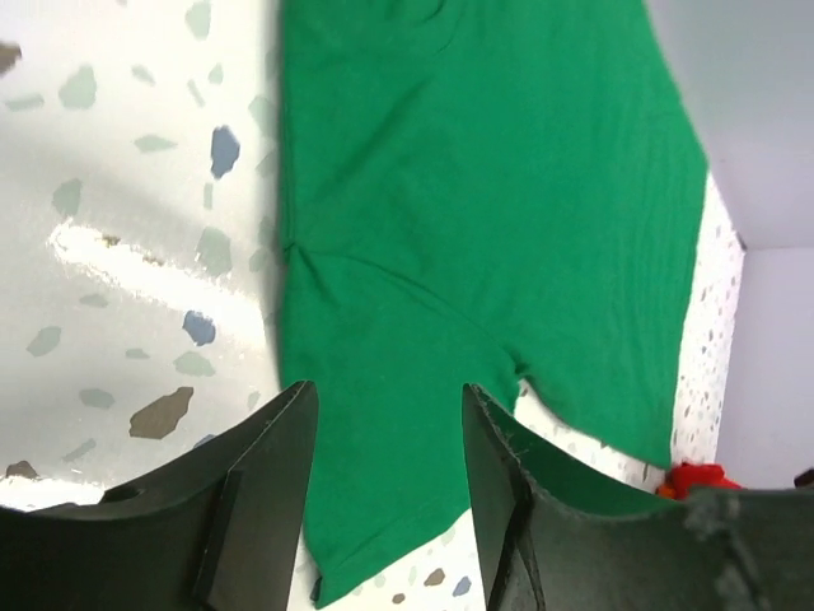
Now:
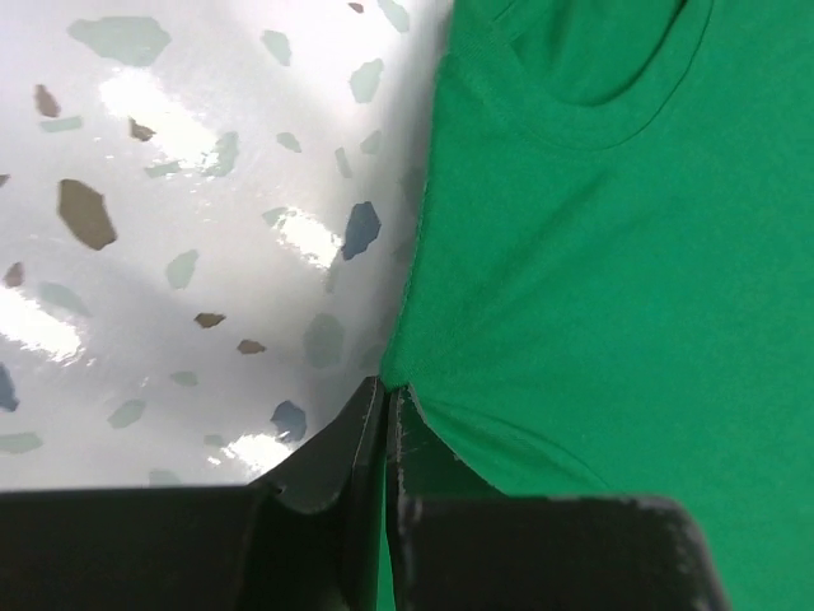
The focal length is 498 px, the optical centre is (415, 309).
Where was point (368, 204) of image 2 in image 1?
[225, 127]
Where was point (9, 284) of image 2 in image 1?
out of view
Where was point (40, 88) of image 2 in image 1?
out of view
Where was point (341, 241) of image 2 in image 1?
[209, 162]
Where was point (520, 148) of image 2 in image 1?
[337, 74]
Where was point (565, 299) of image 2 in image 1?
[396, 195]
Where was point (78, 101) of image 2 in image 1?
out of view
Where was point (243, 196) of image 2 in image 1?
[112, 127]
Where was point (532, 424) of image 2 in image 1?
[394, 300]
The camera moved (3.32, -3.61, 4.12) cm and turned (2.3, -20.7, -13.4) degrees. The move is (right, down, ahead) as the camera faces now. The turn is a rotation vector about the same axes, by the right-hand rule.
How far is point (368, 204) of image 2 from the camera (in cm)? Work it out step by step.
Match in image 1: (225, 127)
Lens distortion: small
Without the rotation = (225, 127) rotated by (-2.3, 20.7, 13.4) degrees = (454, 142)
Disparity in x = 454 - 368 = 86 px
Pixels from centre = 454 - 415 = 39 px
Depth = (focal length * move right - pixels from centre * move ahead) / disparity = (498 * 3.32 - 39 * 4.12) / 86 = (1653.36 - 160.68) / 86 = 1492.68 / 86 = 17.4 cm
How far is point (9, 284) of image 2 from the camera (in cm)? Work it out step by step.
Match in image 1: out of view, so can't triangulate
Depth by eye ≈ 14.0 cm
